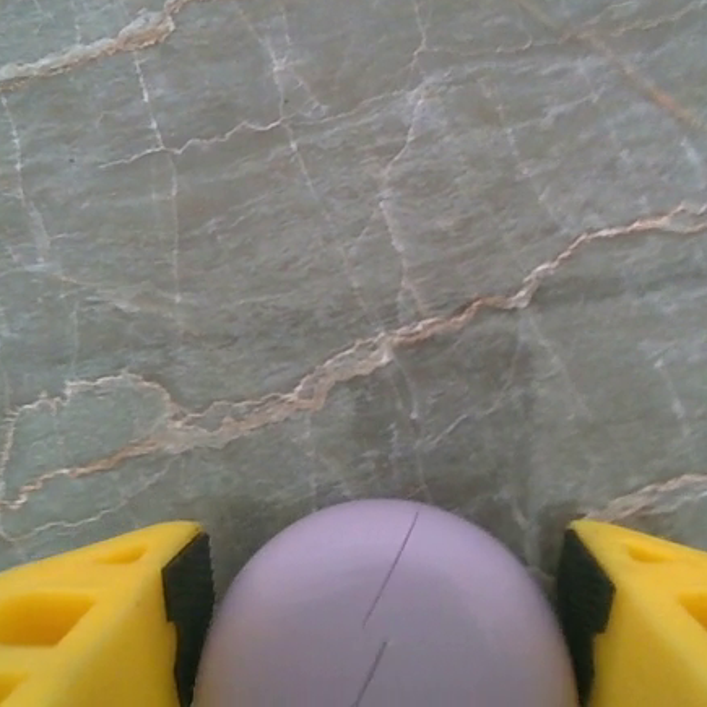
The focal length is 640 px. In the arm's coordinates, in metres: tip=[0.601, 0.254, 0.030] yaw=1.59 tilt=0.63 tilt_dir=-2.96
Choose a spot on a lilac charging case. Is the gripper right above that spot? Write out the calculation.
Lilac charging case: at (384, 634)
Where the gripper would land: (384, 550)
Gap right in the image: about 0.001 m
Gap up in the image: about -0.008 m
Image right, in the arm's axes = (cos(yaw), sin(yaw)) = (cos(1.59), sin(1.59)) = (-0.019, 1.000)
Image up, in the arm's axes = (-sin(yaw), cos(yaw)) = (-1.000, -0.019)
Move = gap right * image right + gap up * image up = 0.001 * (-0.019, 1.000) + (-0.008) * (-1.000, -0.019) = (0.008, 0.001) m
New position = tip + move = (0.601, 0.254) + (0.008, 0.001) = (0.609, 0.255) m
Length of the move = sqrt(0.008^2 + 0.001^2) = 0.008 m
Lined up (within 0.02 m)? 0.008 < 0.02, so yes
